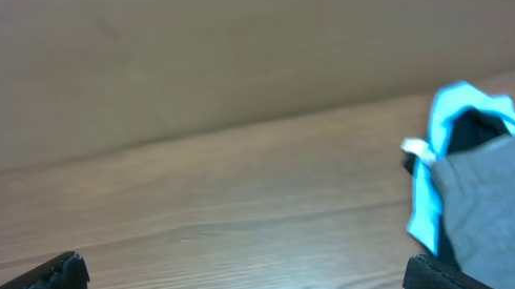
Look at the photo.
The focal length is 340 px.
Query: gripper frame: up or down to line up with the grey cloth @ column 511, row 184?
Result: Down.
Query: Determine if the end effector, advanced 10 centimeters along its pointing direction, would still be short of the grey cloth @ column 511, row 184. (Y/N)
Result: Y.
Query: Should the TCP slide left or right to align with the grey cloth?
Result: Right.
